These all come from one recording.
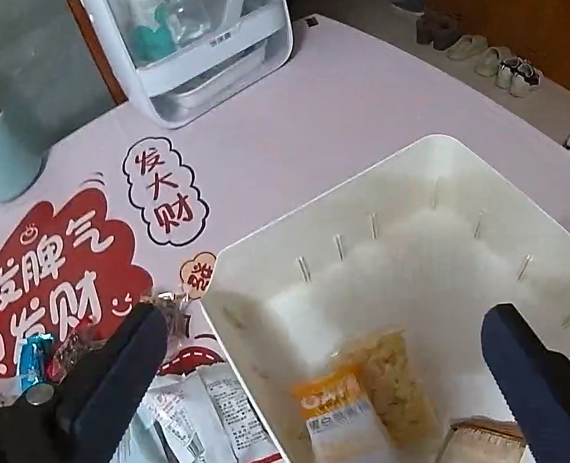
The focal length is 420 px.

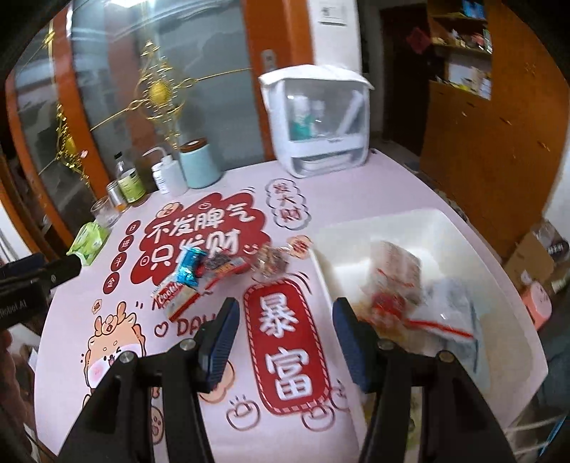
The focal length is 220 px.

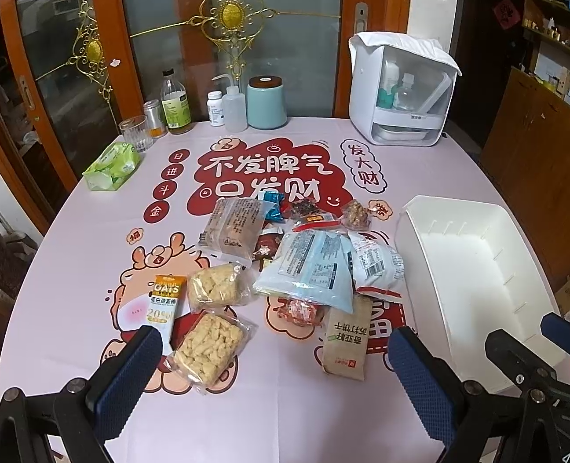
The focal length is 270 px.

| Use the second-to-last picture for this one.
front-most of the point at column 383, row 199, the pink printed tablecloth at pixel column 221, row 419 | The pink printed tablecloth at pixel column 221, row 419 |
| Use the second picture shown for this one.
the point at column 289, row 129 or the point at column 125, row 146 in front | The point at column 289, row 129 |
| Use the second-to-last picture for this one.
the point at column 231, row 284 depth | 35.4 cm |
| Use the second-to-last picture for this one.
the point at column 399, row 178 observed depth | 54.6 cm |
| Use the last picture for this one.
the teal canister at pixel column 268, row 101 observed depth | 64.6 cm |
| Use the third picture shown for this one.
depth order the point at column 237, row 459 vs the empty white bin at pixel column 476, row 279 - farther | The empty white bin at pixel column 476, row 279 |
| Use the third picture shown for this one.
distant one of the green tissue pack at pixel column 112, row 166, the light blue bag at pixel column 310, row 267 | The green tissue pack |
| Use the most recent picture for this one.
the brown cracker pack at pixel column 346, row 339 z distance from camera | 32.0 cm |
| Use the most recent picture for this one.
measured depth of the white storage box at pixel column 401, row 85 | 55.9 cm |
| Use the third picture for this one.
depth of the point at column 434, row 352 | 27.4 cm |
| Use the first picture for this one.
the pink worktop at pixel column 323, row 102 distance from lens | 53.4 cm |
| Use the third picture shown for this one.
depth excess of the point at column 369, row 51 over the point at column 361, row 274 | 13.8 cm |
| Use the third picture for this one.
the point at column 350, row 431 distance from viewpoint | 25.0 cm |
